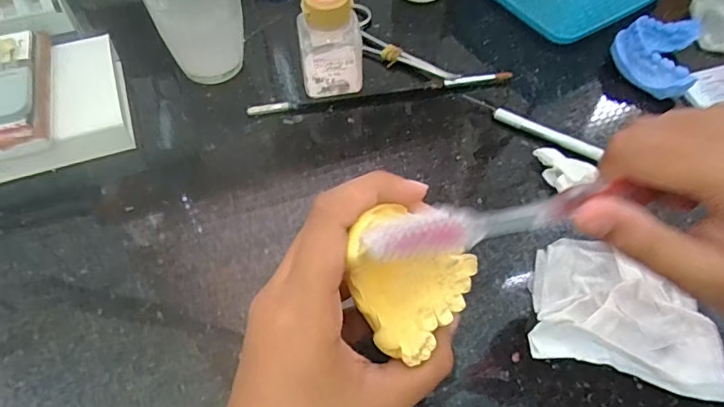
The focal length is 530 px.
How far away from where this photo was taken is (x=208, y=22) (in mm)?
351

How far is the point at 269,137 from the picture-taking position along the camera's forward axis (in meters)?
0.36

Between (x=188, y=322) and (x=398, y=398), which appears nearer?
(x=398, y=398)

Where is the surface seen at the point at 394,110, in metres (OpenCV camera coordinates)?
(0.023, -0.066, 0.373)

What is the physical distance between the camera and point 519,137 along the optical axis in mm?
359

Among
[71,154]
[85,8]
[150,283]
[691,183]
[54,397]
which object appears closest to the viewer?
[691,183]

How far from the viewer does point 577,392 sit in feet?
0.88

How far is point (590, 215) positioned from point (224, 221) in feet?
0.70

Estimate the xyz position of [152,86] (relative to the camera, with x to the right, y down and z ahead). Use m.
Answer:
(-0.158, -0.089, 0.398)

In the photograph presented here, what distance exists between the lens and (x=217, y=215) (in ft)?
1.06

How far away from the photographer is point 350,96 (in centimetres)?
38.0

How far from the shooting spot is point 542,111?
1.224ft

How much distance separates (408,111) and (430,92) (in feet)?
0.08

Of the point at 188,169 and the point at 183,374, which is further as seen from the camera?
the point at 188,169

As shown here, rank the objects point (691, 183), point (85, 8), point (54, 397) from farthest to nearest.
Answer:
point (85, 8)
point (54, 397)
point (691, 183)

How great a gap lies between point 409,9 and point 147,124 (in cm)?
22.9

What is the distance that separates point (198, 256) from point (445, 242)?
183 millimetres

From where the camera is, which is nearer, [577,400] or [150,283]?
[577,400]

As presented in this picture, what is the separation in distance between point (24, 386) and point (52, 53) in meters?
0.22

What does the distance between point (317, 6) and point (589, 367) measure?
26.2cm

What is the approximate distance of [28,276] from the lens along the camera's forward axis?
0.30m

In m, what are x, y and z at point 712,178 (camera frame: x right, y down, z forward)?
(0.121, -0.009, 0.182)

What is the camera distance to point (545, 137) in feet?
1.15
